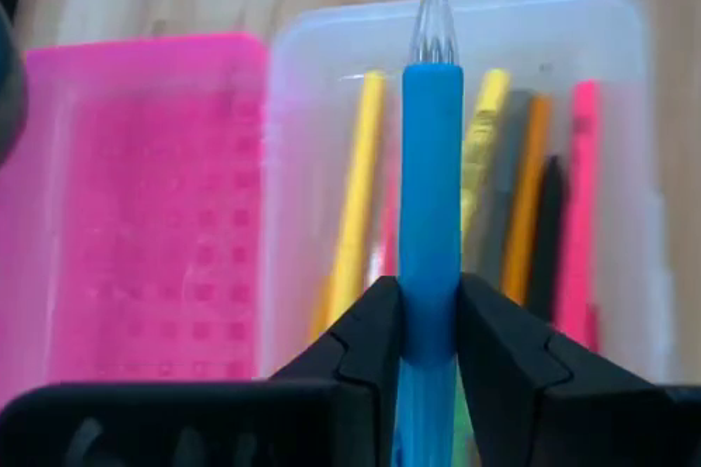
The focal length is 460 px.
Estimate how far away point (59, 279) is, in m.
0.214
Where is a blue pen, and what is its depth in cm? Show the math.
Pixel: (431, 158)
Opposite edges: (399, 226), (460, 227)
Size in pixels = √((460 − 399)² + (227 − 226)²) = 61 px
True size ≈ 1.2 cm
Distance from the camera = focal length × true size ÷ size in pixels = 460 × 1.2 ÷ 61 = 9.0 cm
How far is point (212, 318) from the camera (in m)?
0.201
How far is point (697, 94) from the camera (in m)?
0.174
